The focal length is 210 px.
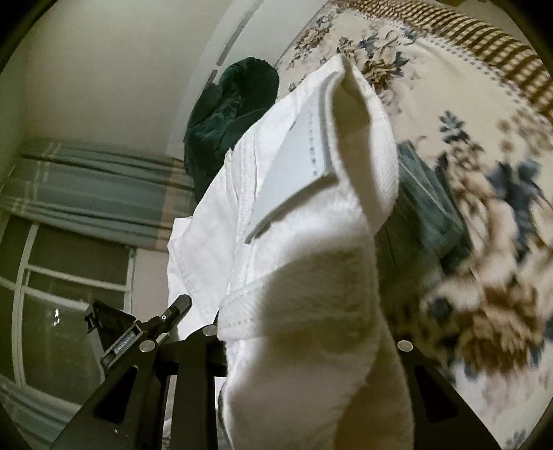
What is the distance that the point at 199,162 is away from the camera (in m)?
1.515

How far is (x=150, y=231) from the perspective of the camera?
2.266 metres

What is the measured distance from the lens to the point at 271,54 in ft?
4.605

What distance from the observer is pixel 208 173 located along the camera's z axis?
4.911ft

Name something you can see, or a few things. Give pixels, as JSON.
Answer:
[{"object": "pants", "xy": [311, 277]}, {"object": "window", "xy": [62, 298]}, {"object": "white label", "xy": [294, 180]}]

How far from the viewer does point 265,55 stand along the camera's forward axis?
1.421m
